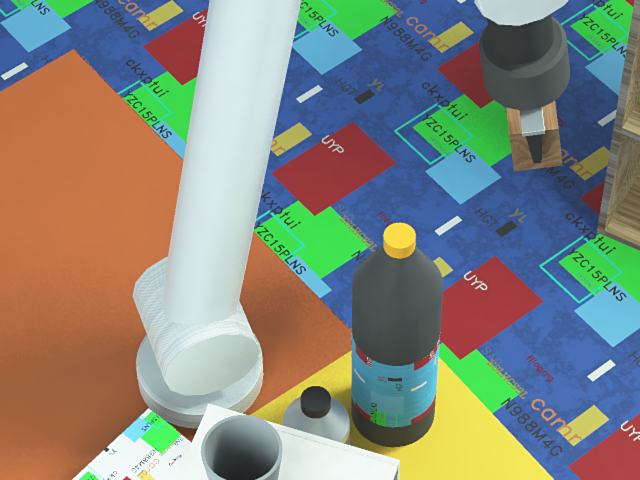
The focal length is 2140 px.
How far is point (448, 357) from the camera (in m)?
3.358
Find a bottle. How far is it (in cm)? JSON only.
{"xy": [395, 340], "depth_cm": 206.2}
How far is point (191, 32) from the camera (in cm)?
376.8
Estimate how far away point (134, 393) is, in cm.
226.5
